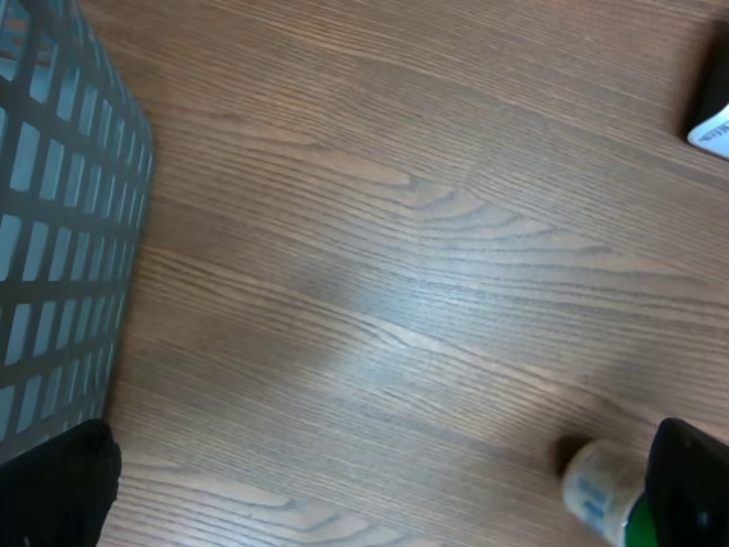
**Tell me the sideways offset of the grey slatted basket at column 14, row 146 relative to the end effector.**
121 mm left

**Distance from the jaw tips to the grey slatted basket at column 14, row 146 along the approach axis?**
About 104 mm

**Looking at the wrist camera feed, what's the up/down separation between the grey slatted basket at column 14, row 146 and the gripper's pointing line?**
37 mm up

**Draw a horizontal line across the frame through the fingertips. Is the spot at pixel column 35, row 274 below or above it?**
Above

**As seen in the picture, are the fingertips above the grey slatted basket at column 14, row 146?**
No

